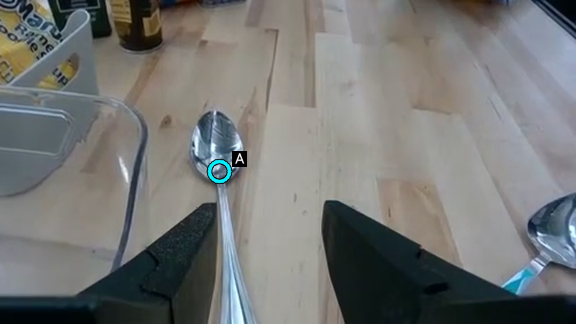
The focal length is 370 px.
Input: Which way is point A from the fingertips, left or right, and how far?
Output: 2.3cm left
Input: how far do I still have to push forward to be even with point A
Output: roughly 14.6cm
